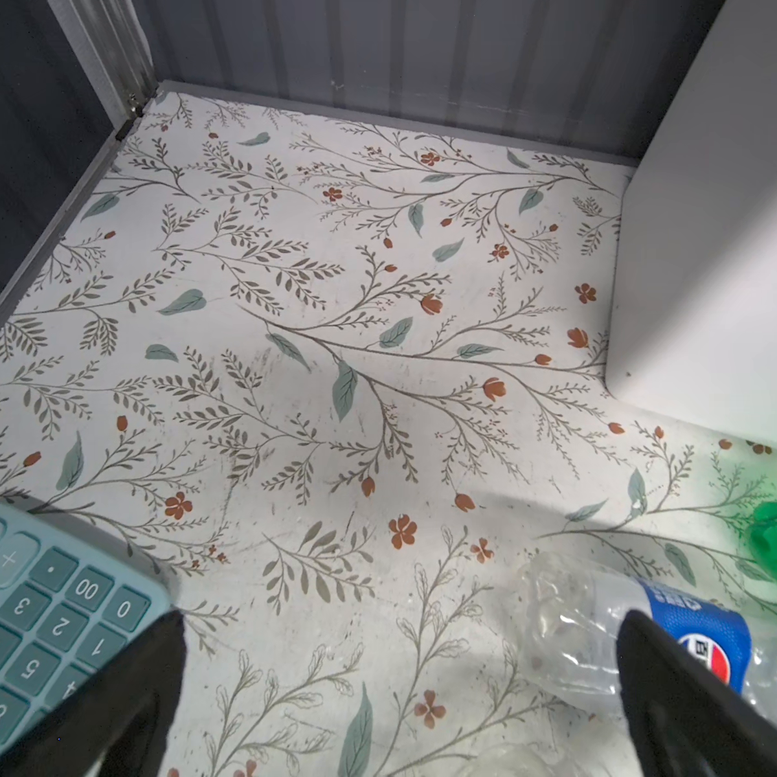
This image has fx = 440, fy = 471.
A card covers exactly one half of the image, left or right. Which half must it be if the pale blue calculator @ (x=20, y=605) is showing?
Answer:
right
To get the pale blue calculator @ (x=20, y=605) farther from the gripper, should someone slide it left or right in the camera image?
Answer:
left
